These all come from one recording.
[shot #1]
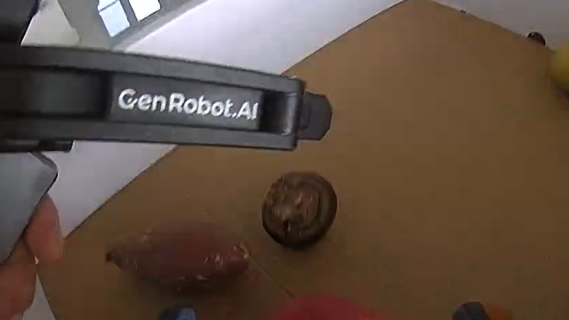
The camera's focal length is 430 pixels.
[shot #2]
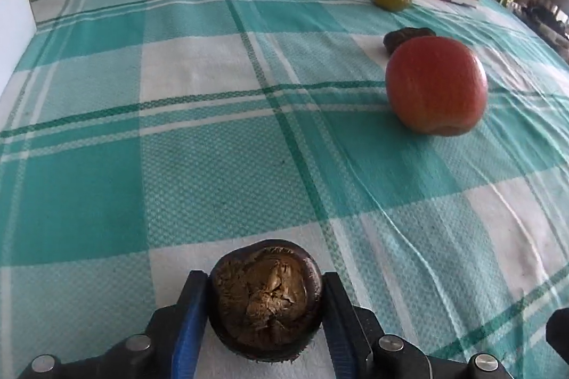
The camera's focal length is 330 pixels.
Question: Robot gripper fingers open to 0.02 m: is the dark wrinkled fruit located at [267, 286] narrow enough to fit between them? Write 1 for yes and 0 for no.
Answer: 0

